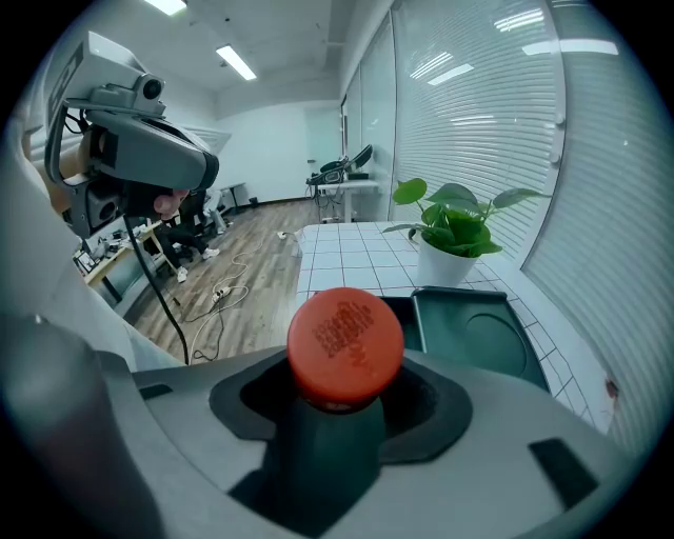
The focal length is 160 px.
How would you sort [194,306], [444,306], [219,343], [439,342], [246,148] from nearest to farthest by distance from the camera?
1. [439,342]
2. [444,306]
3. [219,343]
4. [194,306]
5. [246,148]

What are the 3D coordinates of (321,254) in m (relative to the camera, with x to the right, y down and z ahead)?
(-0.041, -0.036, 0.395)

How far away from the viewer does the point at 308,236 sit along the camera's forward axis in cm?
48.9

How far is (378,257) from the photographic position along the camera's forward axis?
0.377 m

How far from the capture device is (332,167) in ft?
5.209

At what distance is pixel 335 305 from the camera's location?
0.243 feet

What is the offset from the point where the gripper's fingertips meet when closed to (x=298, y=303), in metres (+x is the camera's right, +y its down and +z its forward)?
(-0.061, 0.007, 0.159)

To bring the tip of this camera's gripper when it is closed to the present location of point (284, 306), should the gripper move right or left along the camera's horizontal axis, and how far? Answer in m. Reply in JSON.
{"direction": "left", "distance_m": 0.442}

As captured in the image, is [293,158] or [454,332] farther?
[293,158]

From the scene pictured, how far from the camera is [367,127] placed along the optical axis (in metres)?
1.687

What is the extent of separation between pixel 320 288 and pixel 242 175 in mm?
5033

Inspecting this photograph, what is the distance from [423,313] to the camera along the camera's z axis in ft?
0.511

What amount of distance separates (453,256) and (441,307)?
0.089 m

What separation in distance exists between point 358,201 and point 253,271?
2.003m

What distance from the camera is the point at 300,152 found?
3637mm

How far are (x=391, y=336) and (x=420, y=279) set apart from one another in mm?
246

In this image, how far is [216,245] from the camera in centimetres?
230.0

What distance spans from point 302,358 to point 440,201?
0.200 meters

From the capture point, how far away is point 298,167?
3.852 metres

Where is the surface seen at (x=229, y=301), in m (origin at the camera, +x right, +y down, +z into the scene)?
(-1.023, 0.308, 1.308)

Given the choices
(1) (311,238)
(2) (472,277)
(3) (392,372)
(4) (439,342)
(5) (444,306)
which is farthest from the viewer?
(1) (311,238)

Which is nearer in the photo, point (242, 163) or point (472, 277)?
point (472, 277)

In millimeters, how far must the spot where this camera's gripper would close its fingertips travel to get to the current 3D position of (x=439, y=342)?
106

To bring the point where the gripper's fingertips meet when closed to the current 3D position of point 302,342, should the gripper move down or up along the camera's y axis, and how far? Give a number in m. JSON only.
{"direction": "up", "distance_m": 0.020}

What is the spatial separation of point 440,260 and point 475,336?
123 millimetres

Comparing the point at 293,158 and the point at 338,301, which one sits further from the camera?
the point at 293,158

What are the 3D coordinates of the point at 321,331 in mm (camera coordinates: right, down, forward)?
(-7, 28, 67)
